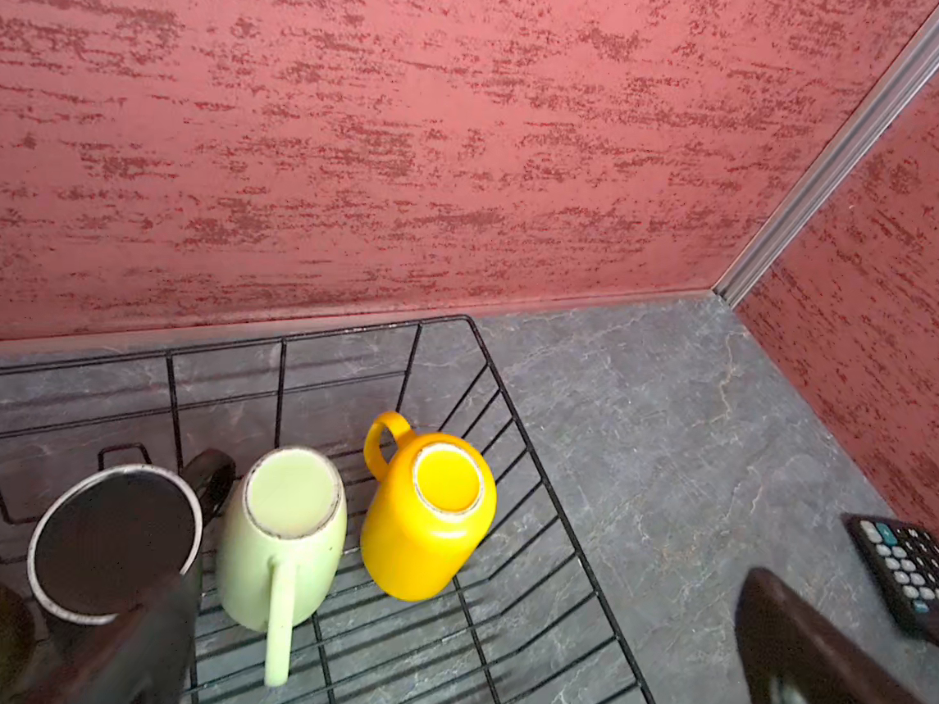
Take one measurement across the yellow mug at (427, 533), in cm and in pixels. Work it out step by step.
Real size ~ 11.1 cm
Edges: (425, 598), (431, 433)
Size in pixels = sqrt((431 - 425)**2 + (598 - 433)**2) = 165 px
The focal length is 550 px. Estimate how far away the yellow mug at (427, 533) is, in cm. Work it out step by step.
Distance = focal length * real size / size in pixels = 550 * 11.1 / 165 = 37.0 cm
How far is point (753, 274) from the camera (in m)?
0.88
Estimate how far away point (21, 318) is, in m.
0.48
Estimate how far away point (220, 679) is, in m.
0.35
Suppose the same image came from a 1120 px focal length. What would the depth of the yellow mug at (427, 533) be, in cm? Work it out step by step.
Distance = focal length * real size / size in pixels = 1120 * 11.1 / 165 = 75.3 cm
